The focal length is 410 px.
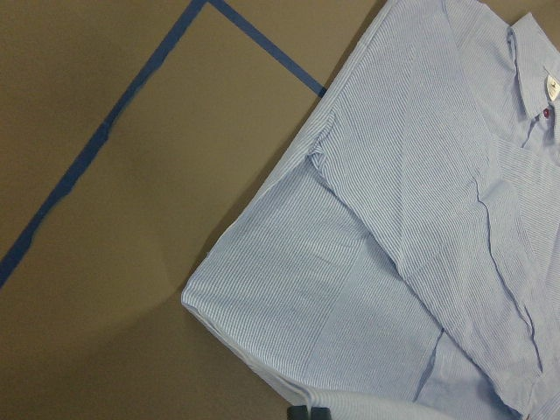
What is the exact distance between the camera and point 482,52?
1.484 feet

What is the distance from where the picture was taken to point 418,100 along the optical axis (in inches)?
16.40

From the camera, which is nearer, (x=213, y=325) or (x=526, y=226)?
(x=213, y=325)

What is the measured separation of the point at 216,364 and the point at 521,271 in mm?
361

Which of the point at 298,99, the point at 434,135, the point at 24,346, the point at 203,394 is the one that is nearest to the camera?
the point at 24,346

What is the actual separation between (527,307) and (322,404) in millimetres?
391

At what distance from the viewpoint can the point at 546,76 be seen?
19.10 inches

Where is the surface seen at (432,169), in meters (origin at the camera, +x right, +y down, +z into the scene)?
(0.157, -0.044, 0.419)

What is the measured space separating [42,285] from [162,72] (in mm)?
181

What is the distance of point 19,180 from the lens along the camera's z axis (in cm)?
28.1

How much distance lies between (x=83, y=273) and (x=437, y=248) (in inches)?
12.88

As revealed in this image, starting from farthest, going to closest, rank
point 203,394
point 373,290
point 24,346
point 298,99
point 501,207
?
point 501,207
point 373,290
point 298,99
point 203,394
point 24,346

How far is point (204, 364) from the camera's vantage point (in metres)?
0.329

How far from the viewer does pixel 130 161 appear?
12.18 inches

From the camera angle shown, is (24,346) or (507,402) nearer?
(24,346)

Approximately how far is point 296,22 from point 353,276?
0.781 feet

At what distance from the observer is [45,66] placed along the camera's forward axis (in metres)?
0.287

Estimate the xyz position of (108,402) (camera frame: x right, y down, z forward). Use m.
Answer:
(-0.128, 0.141, 0.302)

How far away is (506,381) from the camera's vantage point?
18.01 inches

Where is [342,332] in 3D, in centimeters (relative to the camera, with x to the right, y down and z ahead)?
(5.8, 11.2, 38.0)

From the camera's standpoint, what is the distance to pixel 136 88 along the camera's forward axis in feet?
1.021

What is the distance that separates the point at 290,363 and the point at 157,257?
0.490 feet

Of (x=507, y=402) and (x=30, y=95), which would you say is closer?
(x=30, y=95)
